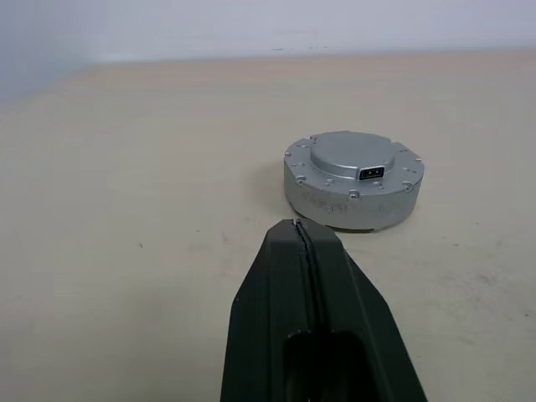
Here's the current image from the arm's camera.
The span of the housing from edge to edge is 3.2 inches.
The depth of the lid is 8.1 inches.
